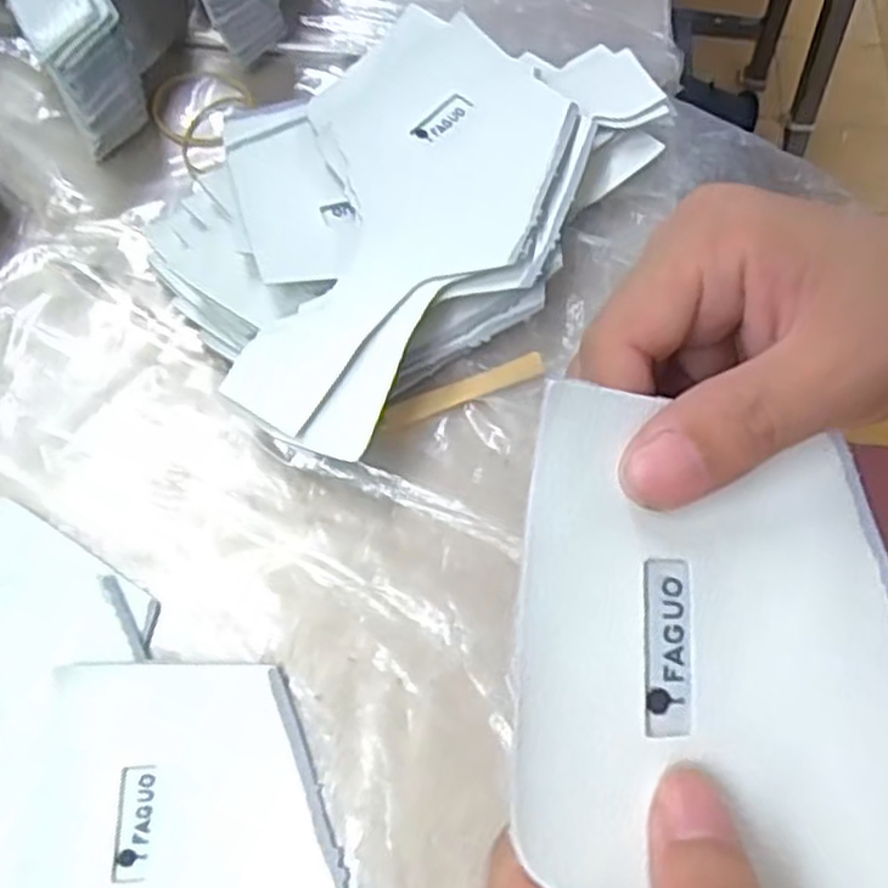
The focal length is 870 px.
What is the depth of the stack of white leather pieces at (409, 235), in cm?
39.6
